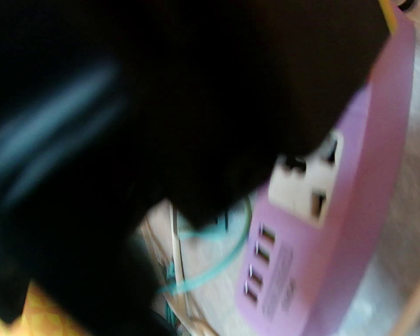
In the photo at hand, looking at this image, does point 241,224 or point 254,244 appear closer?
point 254,244

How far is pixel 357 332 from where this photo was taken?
0.338ft

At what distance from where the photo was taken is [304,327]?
97mm

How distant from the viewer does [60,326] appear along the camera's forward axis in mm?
459

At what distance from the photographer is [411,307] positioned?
77mm

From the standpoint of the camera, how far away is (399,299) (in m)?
0.09

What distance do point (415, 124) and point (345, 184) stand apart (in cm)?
4.3

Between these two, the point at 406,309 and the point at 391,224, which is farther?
the point at 391,224

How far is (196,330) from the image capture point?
22.1 centimetres

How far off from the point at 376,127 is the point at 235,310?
16.0cm

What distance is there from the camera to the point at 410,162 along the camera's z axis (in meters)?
0.10

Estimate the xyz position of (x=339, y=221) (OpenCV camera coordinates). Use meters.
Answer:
(0.044, 0.017, 0.091)

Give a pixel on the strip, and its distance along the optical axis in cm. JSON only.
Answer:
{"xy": [335, 222], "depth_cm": 9.2}

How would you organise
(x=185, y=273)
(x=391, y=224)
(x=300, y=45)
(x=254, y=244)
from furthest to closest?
(x=185, y=273)
(x=254, y=244)
(x=391, y=224)
(x=300, y=45)

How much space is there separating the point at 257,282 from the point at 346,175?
0.07 m

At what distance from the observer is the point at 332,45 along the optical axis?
0.129ft

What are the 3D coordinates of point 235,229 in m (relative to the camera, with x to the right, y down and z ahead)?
(0.018, 0.043, 0.203)

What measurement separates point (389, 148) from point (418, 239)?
0.04 meters
